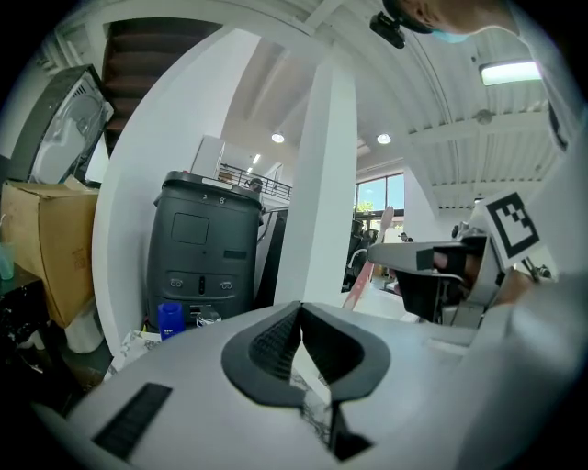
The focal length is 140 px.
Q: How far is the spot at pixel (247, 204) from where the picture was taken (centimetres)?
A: 67.8 cm.
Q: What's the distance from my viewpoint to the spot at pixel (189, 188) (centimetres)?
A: 51.4 cm.
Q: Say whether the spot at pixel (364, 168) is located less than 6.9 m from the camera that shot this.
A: Yes.
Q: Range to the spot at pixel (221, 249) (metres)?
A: 0.605 m.
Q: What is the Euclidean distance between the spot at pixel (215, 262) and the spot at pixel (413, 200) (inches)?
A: 244.0 in.
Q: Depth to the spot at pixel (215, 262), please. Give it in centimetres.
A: 58.7 cm.
